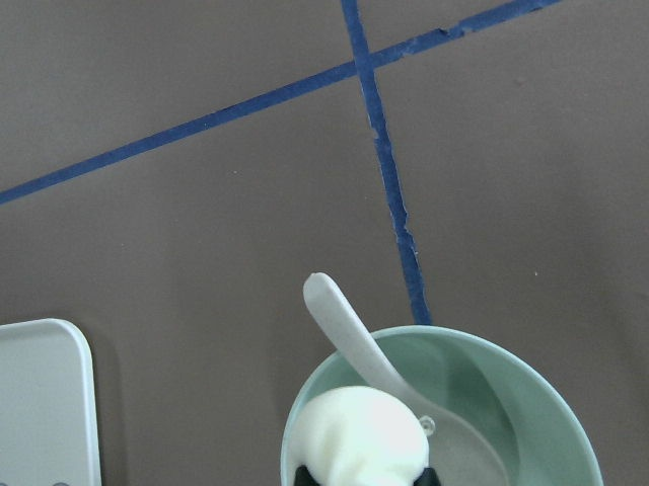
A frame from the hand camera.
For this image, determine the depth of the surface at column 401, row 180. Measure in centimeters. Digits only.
27.4

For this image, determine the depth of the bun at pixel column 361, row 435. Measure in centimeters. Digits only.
14.4

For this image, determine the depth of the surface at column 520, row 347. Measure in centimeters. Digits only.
24.7

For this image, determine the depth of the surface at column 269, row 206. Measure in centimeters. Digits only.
30.1

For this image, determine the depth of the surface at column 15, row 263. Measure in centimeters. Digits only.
36.8

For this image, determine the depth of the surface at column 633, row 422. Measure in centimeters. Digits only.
22.8

